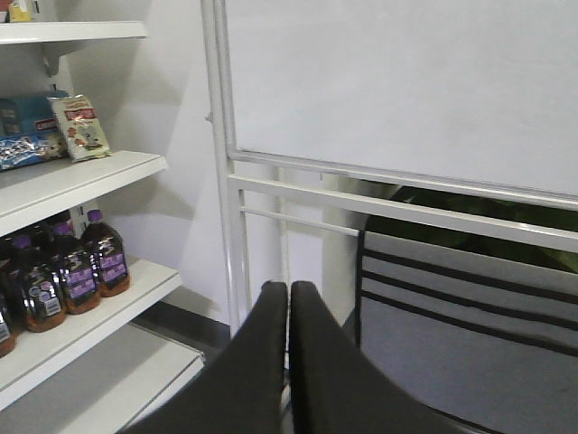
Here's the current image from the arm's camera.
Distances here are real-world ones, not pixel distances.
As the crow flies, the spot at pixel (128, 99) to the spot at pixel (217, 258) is 53.7 cm.
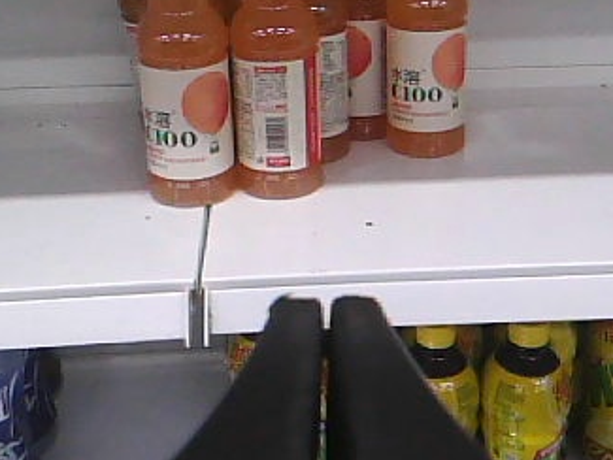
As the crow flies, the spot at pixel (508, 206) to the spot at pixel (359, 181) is 11.2 cm.
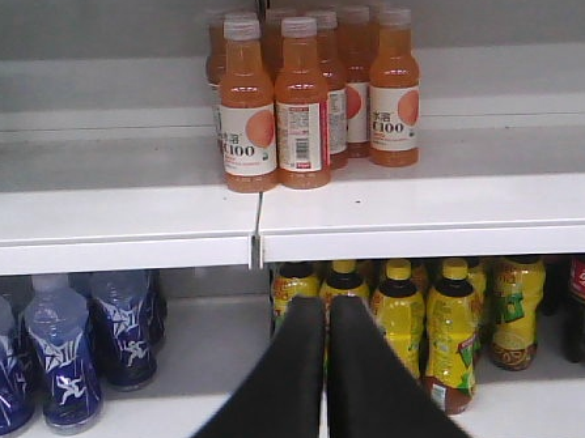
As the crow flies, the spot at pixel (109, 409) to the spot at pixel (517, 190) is 59.4 cm.
